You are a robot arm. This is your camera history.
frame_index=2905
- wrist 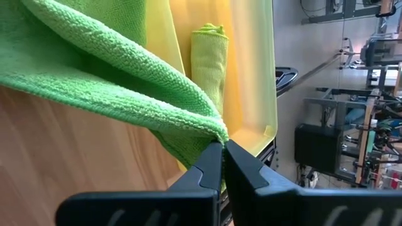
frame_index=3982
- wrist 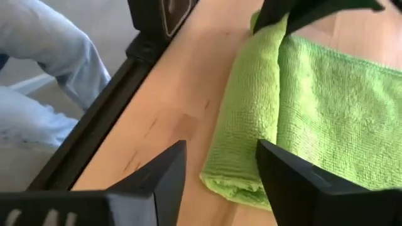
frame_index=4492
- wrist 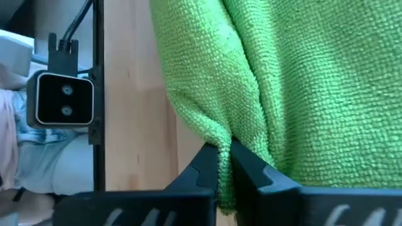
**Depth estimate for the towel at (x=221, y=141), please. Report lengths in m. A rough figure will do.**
0.1

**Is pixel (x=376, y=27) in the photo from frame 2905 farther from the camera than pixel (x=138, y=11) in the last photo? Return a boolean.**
true

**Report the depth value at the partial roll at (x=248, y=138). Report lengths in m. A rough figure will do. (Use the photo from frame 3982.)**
0.1

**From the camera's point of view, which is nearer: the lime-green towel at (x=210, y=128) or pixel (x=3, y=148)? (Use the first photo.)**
lime-green towel at (x=210, y=128)

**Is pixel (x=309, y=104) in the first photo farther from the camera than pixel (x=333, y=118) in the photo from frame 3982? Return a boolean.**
true

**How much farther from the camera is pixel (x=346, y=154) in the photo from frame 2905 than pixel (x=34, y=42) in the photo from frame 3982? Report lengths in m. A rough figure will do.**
2.7

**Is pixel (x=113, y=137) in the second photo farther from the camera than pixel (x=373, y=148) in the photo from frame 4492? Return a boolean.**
true

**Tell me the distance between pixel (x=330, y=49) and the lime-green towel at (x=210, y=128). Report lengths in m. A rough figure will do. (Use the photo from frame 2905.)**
4.2

